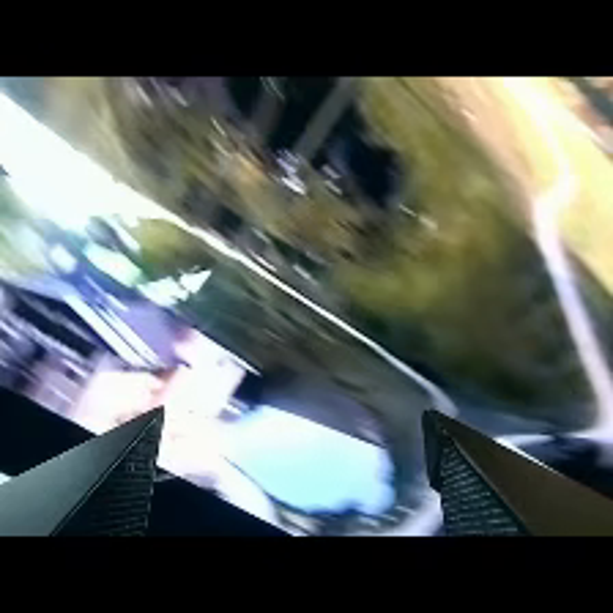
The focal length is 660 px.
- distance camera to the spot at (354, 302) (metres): 0.336
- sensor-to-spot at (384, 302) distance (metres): 0.339
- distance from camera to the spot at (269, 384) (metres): 0.340
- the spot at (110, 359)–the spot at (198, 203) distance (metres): 0.087
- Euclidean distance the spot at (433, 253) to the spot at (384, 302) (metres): 0.035
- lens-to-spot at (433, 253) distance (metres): 0.335
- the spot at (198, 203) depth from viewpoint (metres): 0.309
